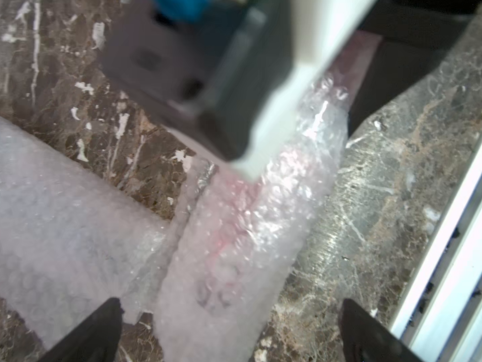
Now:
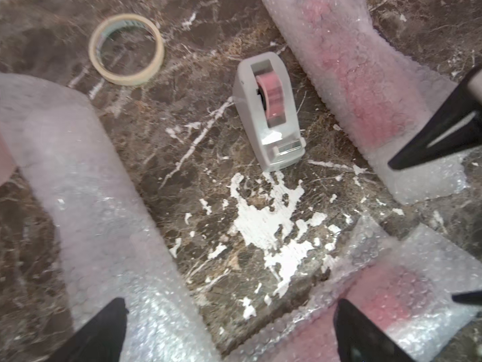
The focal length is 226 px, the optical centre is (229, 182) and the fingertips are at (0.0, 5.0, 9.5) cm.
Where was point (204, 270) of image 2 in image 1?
[121, 153]
